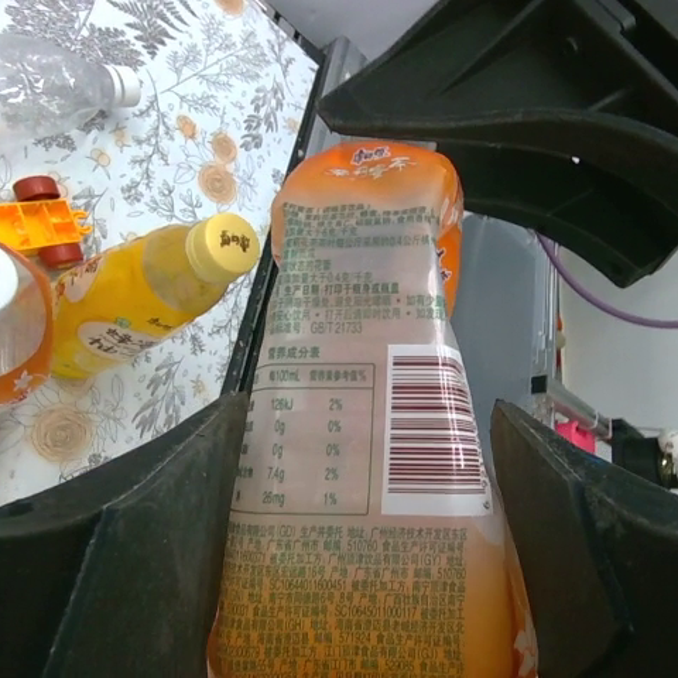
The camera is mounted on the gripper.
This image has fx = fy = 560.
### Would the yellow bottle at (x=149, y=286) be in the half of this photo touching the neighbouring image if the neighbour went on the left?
yes

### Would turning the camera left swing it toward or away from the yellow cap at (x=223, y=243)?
toward

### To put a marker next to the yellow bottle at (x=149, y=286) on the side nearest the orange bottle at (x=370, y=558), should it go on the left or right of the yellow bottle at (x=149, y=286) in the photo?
right

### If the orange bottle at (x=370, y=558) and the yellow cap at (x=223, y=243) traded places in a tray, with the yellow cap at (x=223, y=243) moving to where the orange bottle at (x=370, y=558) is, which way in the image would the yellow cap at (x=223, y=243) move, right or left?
right

